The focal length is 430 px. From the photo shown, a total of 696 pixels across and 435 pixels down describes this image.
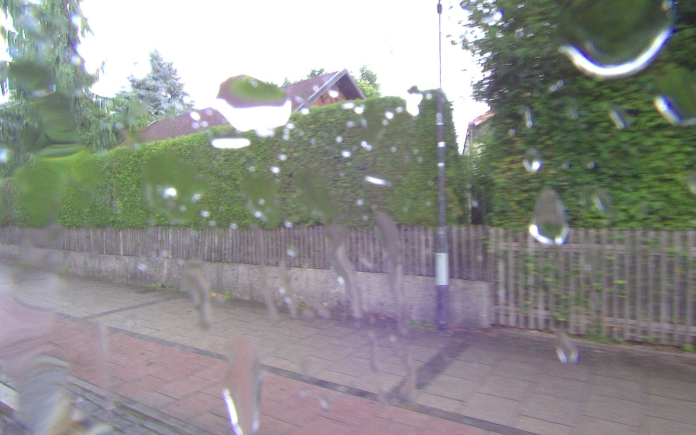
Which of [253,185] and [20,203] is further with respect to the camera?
[20,203]

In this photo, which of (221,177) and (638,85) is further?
(221,177)

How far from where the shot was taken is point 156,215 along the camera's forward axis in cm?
816

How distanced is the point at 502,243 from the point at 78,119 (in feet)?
53.6

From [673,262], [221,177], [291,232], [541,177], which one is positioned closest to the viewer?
[673,262]

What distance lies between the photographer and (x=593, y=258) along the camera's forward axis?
390 centimetres

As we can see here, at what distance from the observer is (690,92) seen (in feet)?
11.6

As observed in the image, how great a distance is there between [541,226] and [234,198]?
4.54 metres

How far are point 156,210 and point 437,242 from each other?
17.9 feet

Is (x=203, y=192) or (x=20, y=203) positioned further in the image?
(x=20, y=203)

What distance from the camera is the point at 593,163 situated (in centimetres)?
389

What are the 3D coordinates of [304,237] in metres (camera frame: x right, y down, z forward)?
(-0.61, 0.27, 6.13)

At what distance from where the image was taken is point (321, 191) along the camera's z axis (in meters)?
5.74

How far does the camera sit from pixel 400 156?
4941 mm

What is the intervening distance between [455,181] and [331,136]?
1.71 meters

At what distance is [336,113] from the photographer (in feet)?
18.5

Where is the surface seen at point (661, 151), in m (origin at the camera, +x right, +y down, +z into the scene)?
(2.75, -0.55, 3.65)

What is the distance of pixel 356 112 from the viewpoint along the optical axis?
539cm

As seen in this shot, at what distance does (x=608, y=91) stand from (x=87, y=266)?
10.5 m

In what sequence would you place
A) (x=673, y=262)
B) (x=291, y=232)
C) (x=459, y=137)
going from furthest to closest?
1. (x=291, y=232)
2. (x=459, y=137)
3. (x=673, y=262)

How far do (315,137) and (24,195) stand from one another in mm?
11675

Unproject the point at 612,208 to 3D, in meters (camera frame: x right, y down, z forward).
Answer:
(2.42, -0.08, 3.84)

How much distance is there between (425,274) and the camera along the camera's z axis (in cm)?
493
